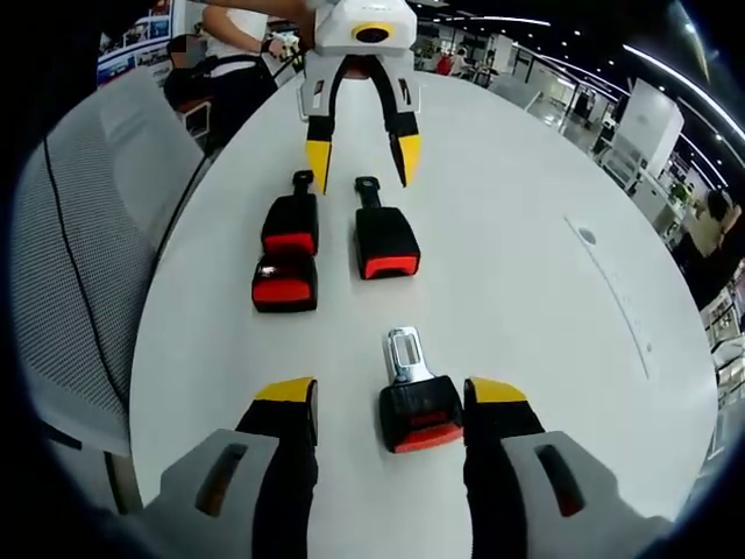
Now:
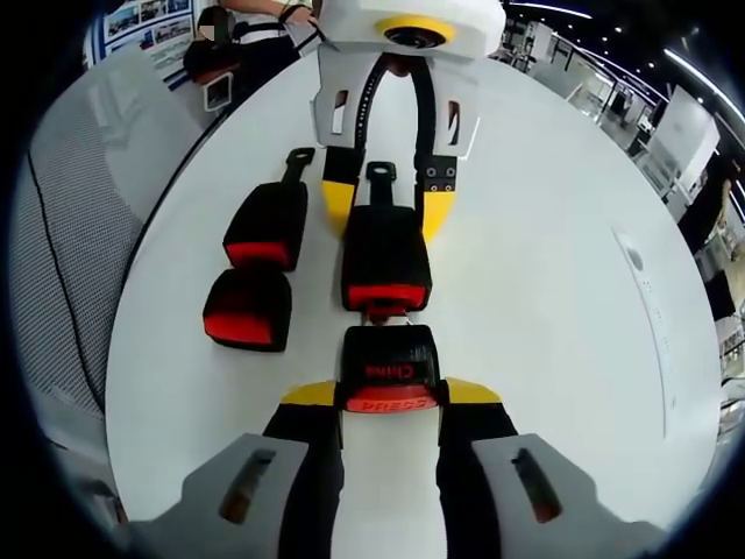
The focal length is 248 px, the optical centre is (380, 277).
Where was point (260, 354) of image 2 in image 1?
[299, 314]
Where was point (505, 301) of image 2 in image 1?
[475, 266]
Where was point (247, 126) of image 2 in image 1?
[246, 152]
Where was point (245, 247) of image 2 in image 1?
[279, 238]
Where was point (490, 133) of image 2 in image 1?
[453, 146]
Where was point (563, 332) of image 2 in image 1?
[526, 287]
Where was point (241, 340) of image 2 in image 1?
[285, 302]
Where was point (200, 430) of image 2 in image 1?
[244, 390]
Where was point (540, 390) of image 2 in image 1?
[515, 327]
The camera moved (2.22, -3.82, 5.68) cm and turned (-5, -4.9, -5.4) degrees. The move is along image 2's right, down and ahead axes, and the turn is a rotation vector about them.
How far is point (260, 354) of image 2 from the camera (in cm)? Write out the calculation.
Match in image 1: (299, 314)
Lens distortion: too large to triangulate
Depth ≈ 13.4 cm
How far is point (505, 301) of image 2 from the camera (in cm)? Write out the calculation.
Match in image 1: (475, 266)
Lens distortion: too large to triangulate
Depth ≈ 16.7 cm
